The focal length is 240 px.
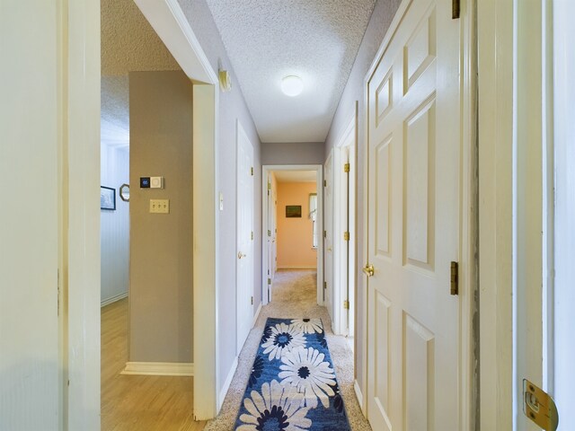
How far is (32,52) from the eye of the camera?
0.42 metres

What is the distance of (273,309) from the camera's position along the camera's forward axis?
132 inches

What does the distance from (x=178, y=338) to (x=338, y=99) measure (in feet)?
8.55

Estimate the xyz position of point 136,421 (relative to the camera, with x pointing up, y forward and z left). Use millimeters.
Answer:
(-1245, 1472, 914)

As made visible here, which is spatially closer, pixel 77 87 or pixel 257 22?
pixel 77 87

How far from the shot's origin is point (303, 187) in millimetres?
6645

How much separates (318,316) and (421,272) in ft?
8.00

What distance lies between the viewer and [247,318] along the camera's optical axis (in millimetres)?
2555

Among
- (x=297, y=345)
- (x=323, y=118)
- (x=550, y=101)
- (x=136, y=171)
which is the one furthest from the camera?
(x=323, y=118)

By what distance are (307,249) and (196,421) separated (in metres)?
5.25

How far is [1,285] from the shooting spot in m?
0.38

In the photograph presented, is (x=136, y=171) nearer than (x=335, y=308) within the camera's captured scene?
Yes

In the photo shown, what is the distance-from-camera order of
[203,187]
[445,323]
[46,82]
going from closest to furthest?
[46,82]
[445,323]
[203,187]

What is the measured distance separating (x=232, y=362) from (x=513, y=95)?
2149 mm

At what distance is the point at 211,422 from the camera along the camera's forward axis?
4.71 feet

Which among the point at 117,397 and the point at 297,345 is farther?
the point at 297,345

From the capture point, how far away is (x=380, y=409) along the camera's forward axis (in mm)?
1222

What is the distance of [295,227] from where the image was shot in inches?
261

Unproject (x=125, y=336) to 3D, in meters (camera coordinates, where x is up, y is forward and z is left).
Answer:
(-1.27, 2.55, 1.70)

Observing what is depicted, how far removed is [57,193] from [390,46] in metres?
1.36

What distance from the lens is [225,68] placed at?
173 cm

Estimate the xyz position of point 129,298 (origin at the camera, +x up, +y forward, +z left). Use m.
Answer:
(-0.67, 1.97, 1.27)

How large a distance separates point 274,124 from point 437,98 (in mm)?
2454
